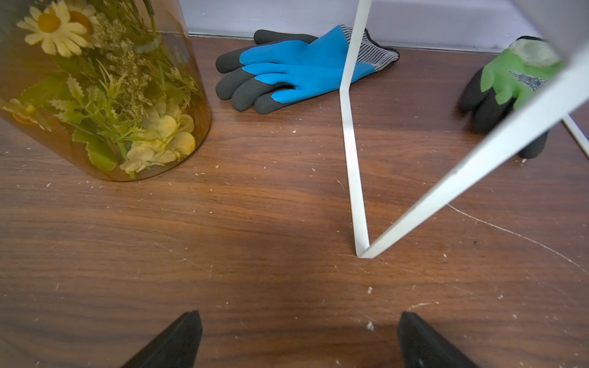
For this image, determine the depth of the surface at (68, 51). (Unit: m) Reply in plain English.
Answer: I'd say 0.113 m.
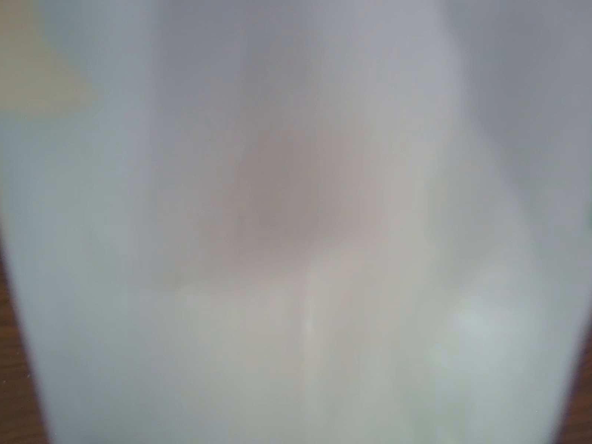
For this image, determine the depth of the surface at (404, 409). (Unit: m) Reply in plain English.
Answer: I'd say 0.227 m.
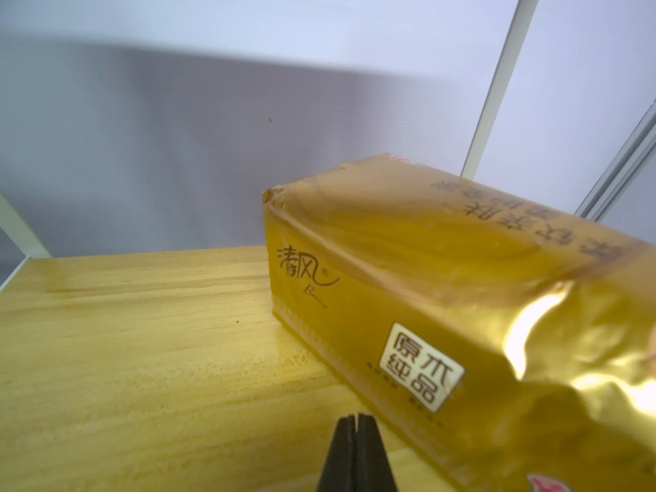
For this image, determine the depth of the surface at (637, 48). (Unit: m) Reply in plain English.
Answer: I'd say 0.338 m.
